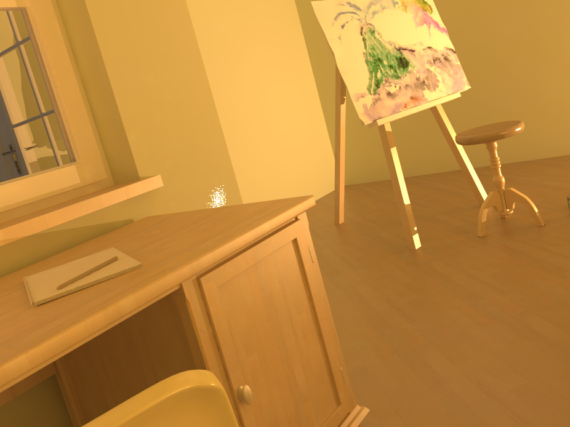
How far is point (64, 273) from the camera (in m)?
1.19
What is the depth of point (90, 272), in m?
1.14
